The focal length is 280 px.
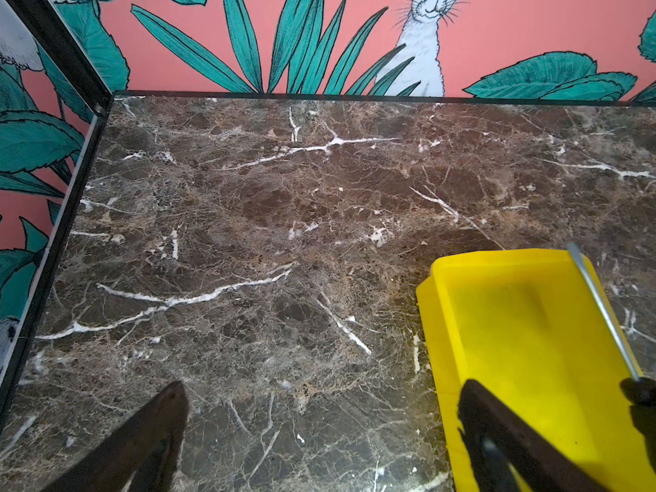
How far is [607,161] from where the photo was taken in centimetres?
47.6

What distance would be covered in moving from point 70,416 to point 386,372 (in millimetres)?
319

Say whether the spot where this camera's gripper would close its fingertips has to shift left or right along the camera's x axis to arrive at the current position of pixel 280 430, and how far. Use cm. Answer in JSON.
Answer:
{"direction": "left", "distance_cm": 4.6}

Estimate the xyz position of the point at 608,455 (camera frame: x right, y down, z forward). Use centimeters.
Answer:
(27.2, 19.0, 27.9)

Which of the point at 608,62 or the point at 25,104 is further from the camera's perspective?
the point at 608,62

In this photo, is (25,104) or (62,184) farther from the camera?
(62,184)

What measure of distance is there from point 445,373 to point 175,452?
0.841 feet

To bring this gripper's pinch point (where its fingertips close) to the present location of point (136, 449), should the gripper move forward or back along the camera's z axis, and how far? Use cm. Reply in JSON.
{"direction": "back", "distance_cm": 2.6}

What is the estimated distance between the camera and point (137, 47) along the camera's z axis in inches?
15.67

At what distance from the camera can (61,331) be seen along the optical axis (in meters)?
0.293

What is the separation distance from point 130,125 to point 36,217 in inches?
6.61

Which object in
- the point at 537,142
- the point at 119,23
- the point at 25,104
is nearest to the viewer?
the point at 25,104

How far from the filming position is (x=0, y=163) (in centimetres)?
30.6

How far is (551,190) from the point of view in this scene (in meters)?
0.438

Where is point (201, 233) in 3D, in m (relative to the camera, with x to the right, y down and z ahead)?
(-0.162, -0.016, 0.351)

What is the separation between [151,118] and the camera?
412 millimetres

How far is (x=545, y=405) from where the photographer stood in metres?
0.312

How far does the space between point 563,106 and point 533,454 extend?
2.191 ft

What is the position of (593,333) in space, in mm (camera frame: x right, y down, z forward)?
(265, 81, 283)

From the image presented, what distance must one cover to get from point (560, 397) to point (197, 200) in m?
0.487

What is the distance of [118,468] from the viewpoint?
6.3 cm

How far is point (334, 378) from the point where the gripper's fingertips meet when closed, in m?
0.225

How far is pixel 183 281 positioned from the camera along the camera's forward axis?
32.5 centimetres

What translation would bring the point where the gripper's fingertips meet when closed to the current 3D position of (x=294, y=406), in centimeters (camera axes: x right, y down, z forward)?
(-3.3, 10.6, 19.4)

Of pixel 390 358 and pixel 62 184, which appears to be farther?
pixel 62 184

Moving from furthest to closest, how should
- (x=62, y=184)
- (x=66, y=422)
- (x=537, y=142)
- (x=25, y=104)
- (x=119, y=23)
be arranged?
(x=537, y=142) → (x=62, y=184) → (x=119, y=23) → (x=25, y=104) → (x=66, y=422)
